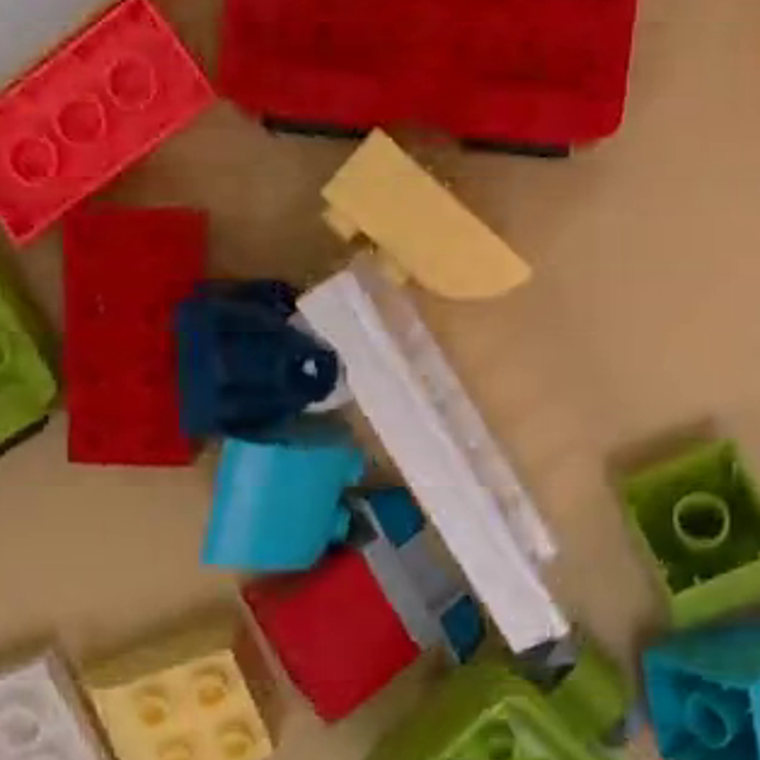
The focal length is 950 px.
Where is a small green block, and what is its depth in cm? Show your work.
Location: (710, 533)
Edges: (676, 457), (741, 606)
Span in the image = sqrt((741 - 676)^2 + (606 - 457)^2) = 163 px
Real span: about 3.9 cm
Distance = focal length * real span / span in the image = 950 * 3.9 / 163 = 22.7 cm
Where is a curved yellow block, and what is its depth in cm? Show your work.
Location: (432, 240)
Edges: (344, 167), (487, 297)
Span in the image = sqrt((487 - 344)^2 + (297 - 167)^2) = 193 px
Real span: about 4.5 cm
Distance = focal length * real span / span in the image = 950 * 4.5 / 193 = 22.2 cm
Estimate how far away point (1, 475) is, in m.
0.262
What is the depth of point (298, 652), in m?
0.236
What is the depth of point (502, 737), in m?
0.234
